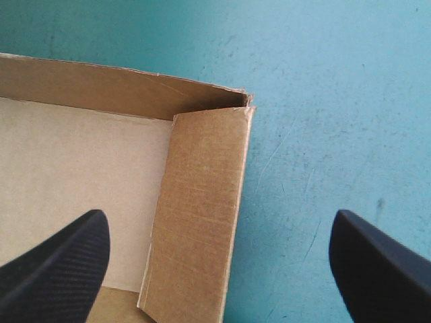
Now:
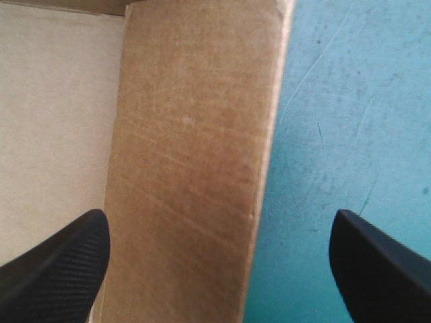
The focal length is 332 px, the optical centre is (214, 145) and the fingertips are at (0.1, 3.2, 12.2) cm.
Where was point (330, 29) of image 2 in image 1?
[286, 128]
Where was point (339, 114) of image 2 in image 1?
[294, 178]
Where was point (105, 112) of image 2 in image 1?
[151, 174]
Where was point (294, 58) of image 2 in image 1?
[265, 145]
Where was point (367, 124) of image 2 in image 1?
[311, 184]
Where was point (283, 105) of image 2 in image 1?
[260, 172]
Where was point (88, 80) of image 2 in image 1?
[143, 155]
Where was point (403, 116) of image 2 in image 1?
[333, 180]
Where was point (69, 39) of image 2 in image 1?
[133, 132]
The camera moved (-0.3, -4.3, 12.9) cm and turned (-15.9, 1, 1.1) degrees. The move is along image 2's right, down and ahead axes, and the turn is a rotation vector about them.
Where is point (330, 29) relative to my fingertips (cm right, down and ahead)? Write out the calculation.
Match in image 1: (286, 128)
Lens distortion: small
Corrected for the turn = (286, 128) rotated by (15.9, -1, -1.1) degrees = (282, 31)
Shift in x = 282 - 330 = -48 px
Pixels from centre = 282 - 214 = 68 px
Depth = (focal length * move right - pixels from centre * move ahead) / shift = (332 * (-0.3) - 68 * 12.9) / (-48) = (-99.6 - 877.2) / (-48) = -976.8 / (-48) = 20.3 cm
Right of the camera = (x - centre x) * depth / focal length = (330 - 214) * 20.3 / 332 = 7.1 cm
Down from the camera = (y - centre y) * depth / focal length = (29 - 145) * 20.3 / 332 = -7.1 cm
Offset = (right, down, depth) - fingertips = (7.1, -7.1, 20.3) - (0.1, 3.2, 12.2) = (7.0, -10.3, 8.1) cm
Between the fingers? no
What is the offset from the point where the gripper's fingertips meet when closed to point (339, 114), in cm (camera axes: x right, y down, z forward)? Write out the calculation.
Match in image 1: (294, 178)
Lens distortion: small
Corrected for the turn = (294, 178) rotated by (15.9, -1, -1.1) degrees = (288, 84)
Shift in x = 288 - 339 = -51 px
Pixels from centre = 288 - 214 = 74 px
Depth = (focal length * move right - pixels from centre * move ahead) / shift = (332 * (-0.3) - 74 * 12.9) / (-51) = (-99.6 - 954.6) / (-51) = -1054.2 / (-51) = 20.7 cm
Right of the camera = (x - centre x) * depth / focal length = (339 - 214) * 20.7 / 332 = 7.8 cm
Down from the camera = (y - centre y) * depth / focal length = (114 - 145) * 20.7 / 332 = -1.9 cm
Offset = (right, down, depth) - fingertips = (7.8, -1.9, 20.7) - (0.1, 3.2, 12.2) = (7.7, -5.1, 8.5) cm
Between the fingers? no
